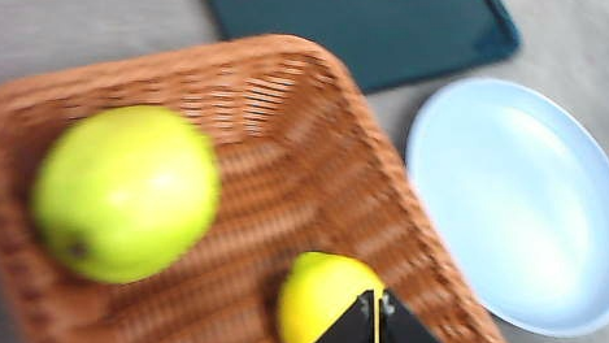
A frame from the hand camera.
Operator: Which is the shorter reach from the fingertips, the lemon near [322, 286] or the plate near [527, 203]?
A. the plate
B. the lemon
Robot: B
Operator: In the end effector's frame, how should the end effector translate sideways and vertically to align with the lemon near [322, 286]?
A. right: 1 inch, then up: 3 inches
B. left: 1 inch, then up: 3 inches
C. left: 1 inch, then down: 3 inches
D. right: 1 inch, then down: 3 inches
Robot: C
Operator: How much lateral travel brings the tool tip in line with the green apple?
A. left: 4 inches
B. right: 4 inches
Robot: A
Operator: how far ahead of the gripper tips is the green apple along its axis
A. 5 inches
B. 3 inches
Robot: A
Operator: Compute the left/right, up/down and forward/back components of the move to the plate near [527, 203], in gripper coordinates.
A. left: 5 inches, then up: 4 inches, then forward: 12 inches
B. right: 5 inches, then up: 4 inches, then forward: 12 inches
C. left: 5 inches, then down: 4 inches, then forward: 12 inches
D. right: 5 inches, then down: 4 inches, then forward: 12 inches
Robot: D
